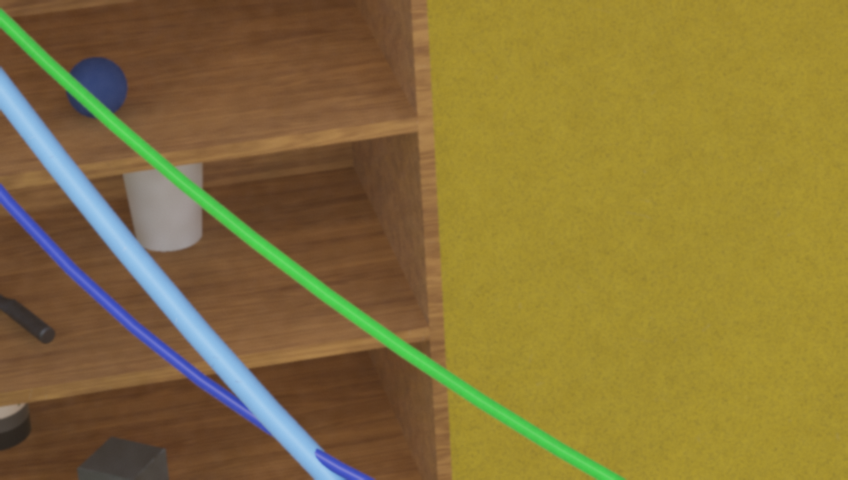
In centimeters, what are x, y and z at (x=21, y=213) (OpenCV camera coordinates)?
(-9.9, -0.6, 68.7)

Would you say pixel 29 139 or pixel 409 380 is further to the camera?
pixel 409 380

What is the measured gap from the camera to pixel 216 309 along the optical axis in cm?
190.9

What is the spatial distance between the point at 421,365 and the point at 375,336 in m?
0.01

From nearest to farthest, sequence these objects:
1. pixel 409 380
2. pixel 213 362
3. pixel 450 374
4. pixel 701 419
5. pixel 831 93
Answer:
pixel 450 374
pixel 213 362
pixel 409 380
pixel 701 419
pixel 831 93

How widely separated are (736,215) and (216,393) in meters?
2.38

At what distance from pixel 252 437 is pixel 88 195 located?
1.40 metres

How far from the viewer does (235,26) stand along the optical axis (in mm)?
1947

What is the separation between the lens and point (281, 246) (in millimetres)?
1986

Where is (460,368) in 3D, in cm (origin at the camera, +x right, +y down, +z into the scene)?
(3.6, 12.6, 276.0)

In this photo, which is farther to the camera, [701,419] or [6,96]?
[701,419]

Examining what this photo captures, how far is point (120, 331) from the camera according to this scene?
1889 millimetres

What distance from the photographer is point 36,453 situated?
2.05 metres

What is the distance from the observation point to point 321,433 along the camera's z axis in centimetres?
205.5

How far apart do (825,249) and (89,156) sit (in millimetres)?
1328

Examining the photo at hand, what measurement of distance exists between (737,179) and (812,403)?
481 mm

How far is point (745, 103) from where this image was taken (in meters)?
3.27

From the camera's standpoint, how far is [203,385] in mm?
671

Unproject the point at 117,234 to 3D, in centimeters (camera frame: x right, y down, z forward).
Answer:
(-7.3, -0.1, 66.7)

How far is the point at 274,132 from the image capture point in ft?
5.88

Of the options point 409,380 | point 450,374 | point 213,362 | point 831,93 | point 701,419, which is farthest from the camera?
point 831,93

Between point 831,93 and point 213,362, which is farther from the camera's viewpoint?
point 831,93

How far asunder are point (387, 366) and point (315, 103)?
310mm
